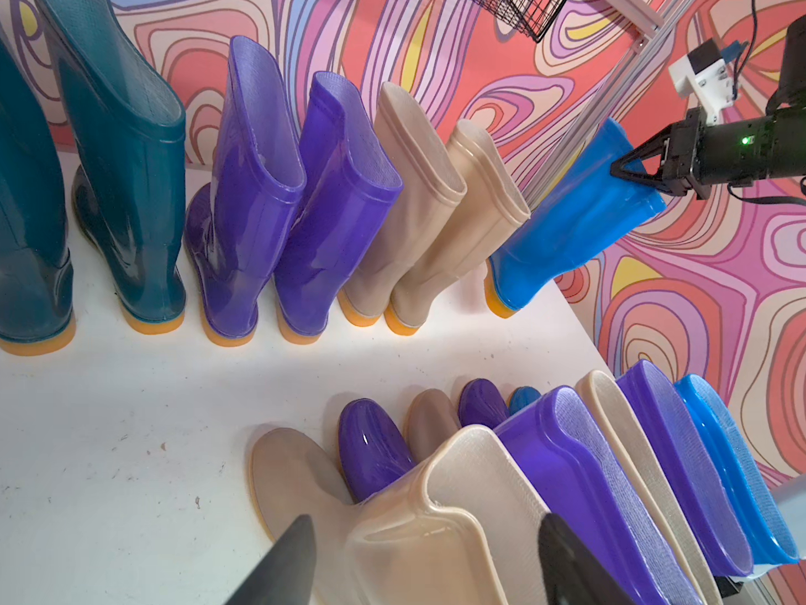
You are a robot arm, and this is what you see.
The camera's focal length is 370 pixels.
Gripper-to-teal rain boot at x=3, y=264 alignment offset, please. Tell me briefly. That's 31.3 cm left and 0.3 cm up.
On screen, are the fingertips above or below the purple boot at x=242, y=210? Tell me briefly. In the image, the fingertips are below the purple boot at x=242, y=210.
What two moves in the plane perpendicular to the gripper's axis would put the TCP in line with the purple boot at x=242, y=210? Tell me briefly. It's 14.6 cm left and 3.1 cm up.
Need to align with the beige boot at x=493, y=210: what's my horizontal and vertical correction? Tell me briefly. I'd say 7.6 cm right and 0.6 cm up.
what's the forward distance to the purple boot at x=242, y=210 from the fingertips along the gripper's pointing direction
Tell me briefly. It's 24.0 cm.
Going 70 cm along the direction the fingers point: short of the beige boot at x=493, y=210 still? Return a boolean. false
